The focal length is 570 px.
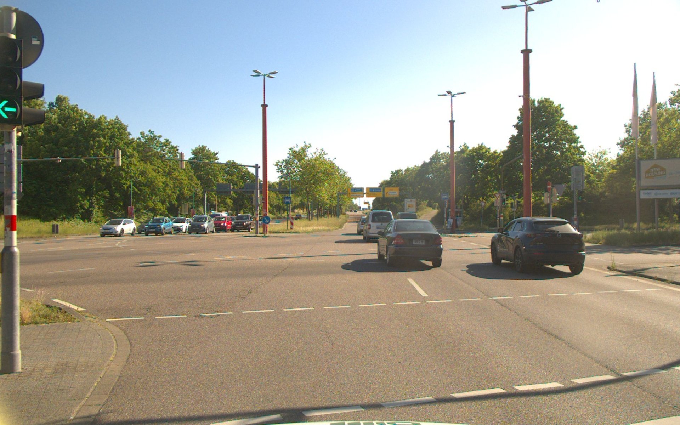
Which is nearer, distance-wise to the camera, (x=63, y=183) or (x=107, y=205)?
(x=63, y=183)

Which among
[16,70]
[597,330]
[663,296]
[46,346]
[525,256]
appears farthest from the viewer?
[525,256]

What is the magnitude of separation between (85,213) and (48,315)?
63.2 meters

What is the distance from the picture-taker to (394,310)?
31.7 feet

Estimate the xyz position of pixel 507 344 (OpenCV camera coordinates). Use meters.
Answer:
(2.01, 1.61, 7.10)

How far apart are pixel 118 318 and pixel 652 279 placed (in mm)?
12577

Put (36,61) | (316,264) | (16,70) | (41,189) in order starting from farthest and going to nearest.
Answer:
(41,189) > (316,264) > (36,61) > (16,70)

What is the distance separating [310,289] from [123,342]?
5.22m

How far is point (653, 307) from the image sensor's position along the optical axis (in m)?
10.1

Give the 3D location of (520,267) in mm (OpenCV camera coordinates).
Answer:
(5316, 1696, 17387)

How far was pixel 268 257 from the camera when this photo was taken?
20634 mm

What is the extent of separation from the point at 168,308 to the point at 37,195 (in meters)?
58.0

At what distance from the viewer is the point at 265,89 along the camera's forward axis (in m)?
47.2

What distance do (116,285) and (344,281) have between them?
16.8ft

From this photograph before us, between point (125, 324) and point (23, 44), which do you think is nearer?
point (23, 44)

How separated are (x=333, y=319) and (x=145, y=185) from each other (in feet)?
232

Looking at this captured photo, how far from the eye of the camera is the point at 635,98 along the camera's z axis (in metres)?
34.0

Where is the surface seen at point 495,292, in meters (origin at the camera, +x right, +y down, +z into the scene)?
(3.13, 1.66, 11.93)

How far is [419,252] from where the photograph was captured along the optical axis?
1654 cm

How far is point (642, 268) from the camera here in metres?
16.5

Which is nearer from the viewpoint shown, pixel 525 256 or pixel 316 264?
pixel 525 256

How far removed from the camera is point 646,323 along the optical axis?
856 cm

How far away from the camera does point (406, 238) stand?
1664cm
